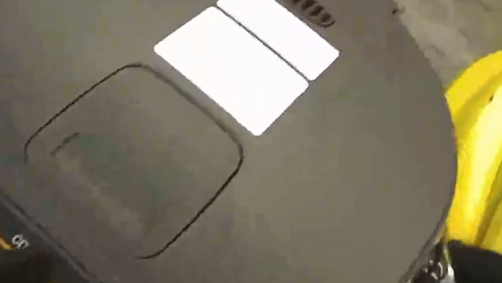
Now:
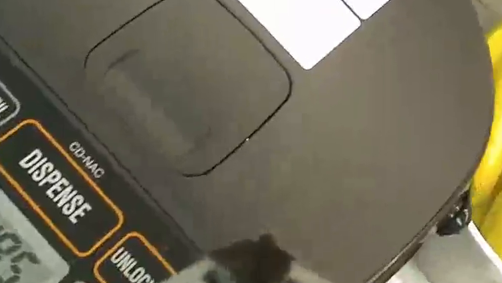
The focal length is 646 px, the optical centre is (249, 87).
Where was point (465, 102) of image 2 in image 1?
[424, 153]
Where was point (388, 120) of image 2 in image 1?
[347, 179]
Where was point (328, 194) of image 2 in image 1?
[290, 262]
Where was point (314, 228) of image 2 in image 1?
out of view
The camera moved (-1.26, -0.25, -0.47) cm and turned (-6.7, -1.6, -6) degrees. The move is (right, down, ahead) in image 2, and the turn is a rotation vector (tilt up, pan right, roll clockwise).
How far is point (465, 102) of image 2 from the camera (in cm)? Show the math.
Same point in image 1: (424, 153)
Lens distortion: small
Corrected for the turn = (424, 153) rotated by (6.7, 1.6, 6) degrees = (438, 96)
Parallax in x = 438 - 465 = -27 px
Pixels from centre = 438 - 249 = 189 px
Depth = (focal length * move right - pixels from centre * move ahead) / parallax = (646 * (-1.26) - 189 * (-0.47)) / (-27) = (-813.96 - (-88.83)) / (-27) = -725.13 / (-27) = 26.9 cm
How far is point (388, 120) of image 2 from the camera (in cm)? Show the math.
Same point in image 1: (347, 179)
Lens distortion: small
Corrected for the turn = (347, 179) rotated by (6.7, 1.6, 6) degrees = (358, 114)
Parallax in x = 358 - 388 = -30 px
Pixels from centre = 358 - 249 = 109 px
Depth = (focal length * move right - pixels from centre * move ahead) / parallax = (646 * (-1.26) - 109 * (-0.47)) / (-30) = (-813.96 - (-51.23)) / (-30) = -762.73 / (-30) = 25.4 cm
